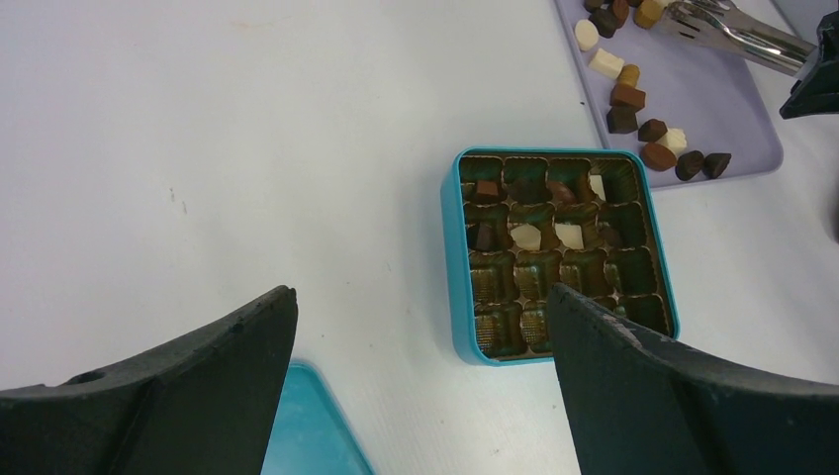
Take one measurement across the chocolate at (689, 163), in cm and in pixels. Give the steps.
Physical size: about 3.5 cm
Edge pixels: (677, 175), (701, 153)
Size in the image = sqrt((701 - 677)^2 + (175 - 153)^2) = 33 px
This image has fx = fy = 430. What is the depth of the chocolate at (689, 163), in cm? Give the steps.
Depth = focal length * physical size / size in the image = 430 * 3.5 / 33 = 45.6 cm
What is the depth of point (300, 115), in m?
0.41
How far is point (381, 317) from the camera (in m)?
0.37
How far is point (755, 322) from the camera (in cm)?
43.6
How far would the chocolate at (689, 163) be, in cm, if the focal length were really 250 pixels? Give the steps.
Depth = focal length * physical size / size in the image = 250 * 3.5 / 33 = 26.5 cm
